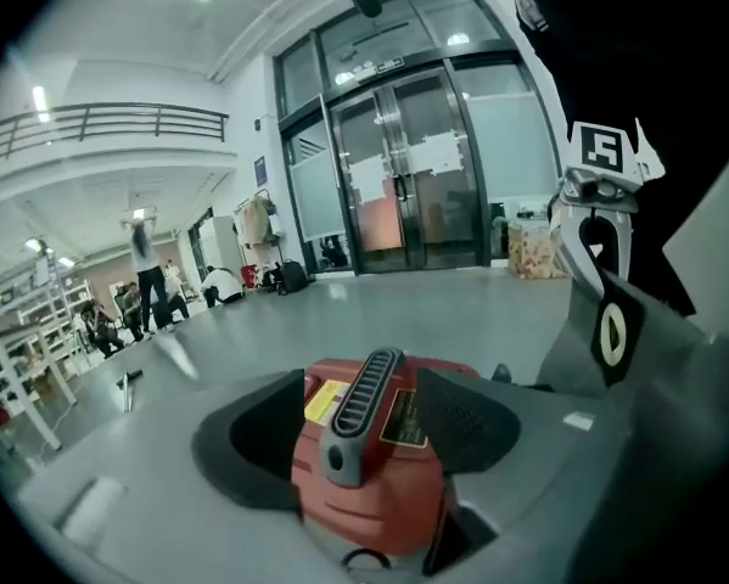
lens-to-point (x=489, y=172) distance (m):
1.5
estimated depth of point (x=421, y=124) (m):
1.6
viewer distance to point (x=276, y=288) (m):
2.6
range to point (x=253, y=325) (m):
1.5
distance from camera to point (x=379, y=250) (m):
2.4
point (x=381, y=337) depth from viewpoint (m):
1.0
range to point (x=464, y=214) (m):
1.8
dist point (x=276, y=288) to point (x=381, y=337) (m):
2.1
